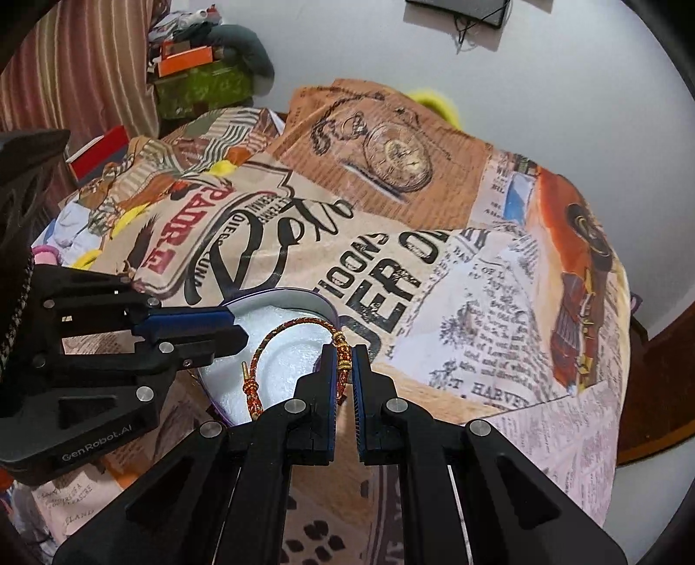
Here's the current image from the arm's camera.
depth reading for pixel (123, 254) (meters)	0.224
pixel (160, 379) camera range (meters)	0.084
pixel (319, 187) z distance from camera (meters)	0.385
